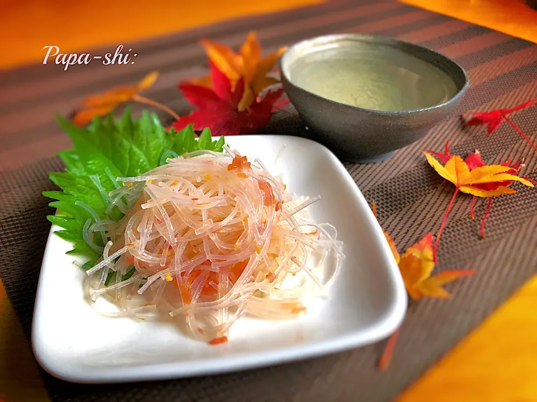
max dimension of the clear liquid in bowl near (373, 78): 82 millimeters
the green shiso leaf near (110, 163) grasp width: 74 millimeters
the noodle pile near (210, 246) grip opening: 97 millimeters
width across the grey ceramic bowl near (360, 121): 74 millimeters
the bowl rim near (379, 42) span: 93 millimeters
the white square plate near (250, 339) / the grey ceramic bowl near (360, 121) distance: 102 millimeters
